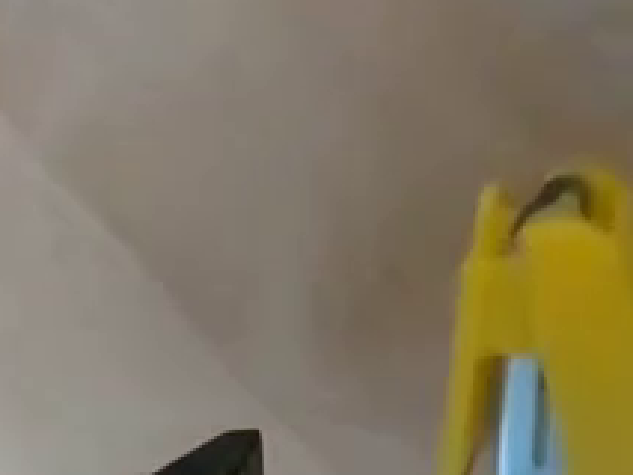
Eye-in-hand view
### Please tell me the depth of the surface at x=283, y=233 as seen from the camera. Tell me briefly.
The surface at x=283, y=233 sits about 4.0 inches away.

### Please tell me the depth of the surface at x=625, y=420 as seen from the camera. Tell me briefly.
The surface at x=625, y=420 sits about 3.4 inches away.

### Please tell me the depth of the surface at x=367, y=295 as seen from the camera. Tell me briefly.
The surface at x=367, y=295 sits about 4.0 inches away.

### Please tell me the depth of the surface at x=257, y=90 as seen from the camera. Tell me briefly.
The surface at x=257, y=90 sits about 3.8 inches away.

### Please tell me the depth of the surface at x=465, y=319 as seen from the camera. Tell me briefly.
The surface at x=465, y=319 sits about 3.7 inches away.

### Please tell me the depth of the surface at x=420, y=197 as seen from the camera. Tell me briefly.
The surface at x=420, y=197 sits about 3.8 inches away.

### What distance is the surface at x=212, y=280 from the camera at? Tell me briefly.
I'd estimate 4.2 inches.

